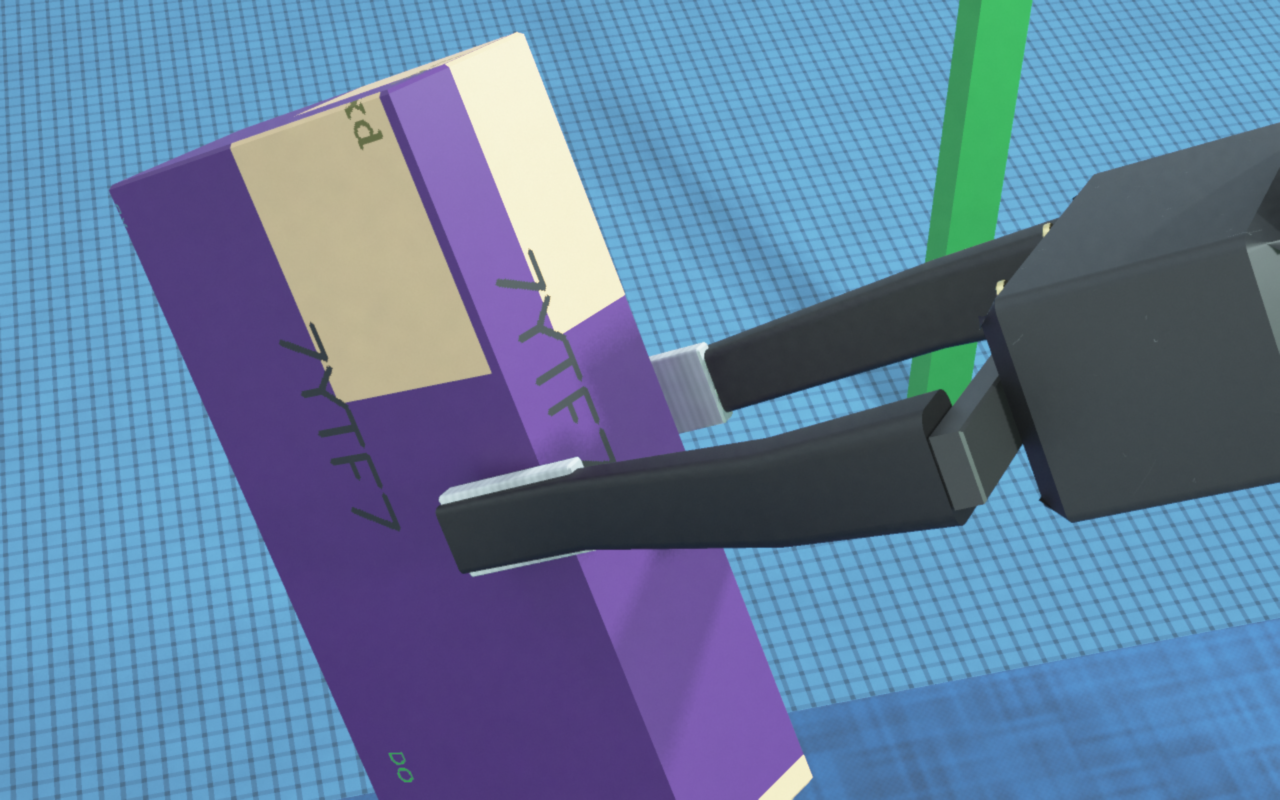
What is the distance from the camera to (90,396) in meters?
1.961

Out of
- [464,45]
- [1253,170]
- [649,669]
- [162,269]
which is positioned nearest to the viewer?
[1253,170]

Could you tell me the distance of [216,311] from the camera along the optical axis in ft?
1.420

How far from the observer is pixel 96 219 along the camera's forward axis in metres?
2.150

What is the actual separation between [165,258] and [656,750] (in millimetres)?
144

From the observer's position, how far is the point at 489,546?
1.298ft

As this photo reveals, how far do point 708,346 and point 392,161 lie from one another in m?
0.091

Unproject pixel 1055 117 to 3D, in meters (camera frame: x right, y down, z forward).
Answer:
(0.455, -0.309, 2.288)

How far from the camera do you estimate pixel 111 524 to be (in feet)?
6.051

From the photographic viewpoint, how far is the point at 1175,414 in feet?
1.082

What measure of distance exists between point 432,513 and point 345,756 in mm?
1289

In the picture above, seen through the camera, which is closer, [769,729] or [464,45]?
[769,729]

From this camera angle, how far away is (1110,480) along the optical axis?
338 mm

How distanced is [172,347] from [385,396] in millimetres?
1648

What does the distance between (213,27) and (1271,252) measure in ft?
7.230

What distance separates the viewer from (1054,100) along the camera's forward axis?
2.311 m

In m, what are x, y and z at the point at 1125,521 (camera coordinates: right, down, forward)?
(0.431, 0.108, 1.855)

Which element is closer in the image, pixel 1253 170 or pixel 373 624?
pixel 1253 170

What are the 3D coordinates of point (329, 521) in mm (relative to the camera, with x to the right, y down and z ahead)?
(-65, 26, 439)

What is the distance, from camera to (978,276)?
16.68 inches

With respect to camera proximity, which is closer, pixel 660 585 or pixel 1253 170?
pixel 1253 170

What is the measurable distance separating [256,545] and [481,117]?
1.476 metres

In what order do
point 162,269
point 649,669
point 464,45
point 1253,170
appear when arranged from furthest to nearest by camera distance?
1. point 464,45
2. point 162,269
3. point 649,669
4. point 1253,170
